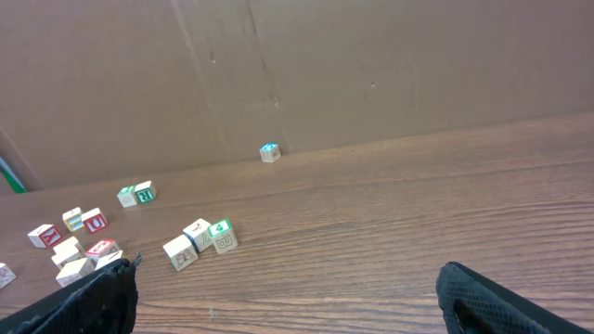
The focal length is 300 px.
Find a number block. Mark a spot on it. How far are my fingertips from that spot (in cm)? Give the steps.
Where the fingertips would meet: pixel (293, 276), depth ≈ 9.5 cm
Number block: pixel (221, 233), depth ≈ 39.5 cm
Ahead = object depth - fingertip depth = 39.5 - 9.5 = 30.0 cm
Right of the fingertips ≈ -9.6 cm
Down from the fingertips ≈ 5.4 cm
Distance = √(ahead² + right² + down²) = √(30.0² + (-9.6)² + 5.4²) = 32.0 cm
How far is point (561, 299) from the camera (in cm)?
24.7
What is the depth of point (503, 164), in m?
0.433
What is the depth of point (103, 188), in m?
0.730
